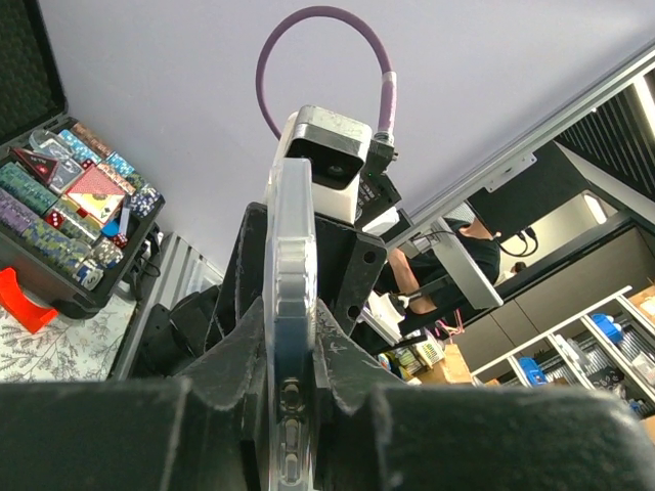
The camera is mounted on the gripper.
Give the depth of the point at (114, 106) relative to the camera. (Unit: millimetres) 726 millimetres
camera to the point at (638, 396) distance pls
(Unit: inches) 132.1 inches
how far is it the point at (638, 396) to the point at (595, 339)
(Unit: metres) 0.588 metres
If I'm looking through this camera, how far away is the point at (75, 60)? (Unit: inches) 26.9 inches
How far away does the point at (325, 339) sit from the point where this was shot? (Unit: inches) 4.0 inches
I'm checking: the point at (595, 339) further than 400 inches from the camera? no
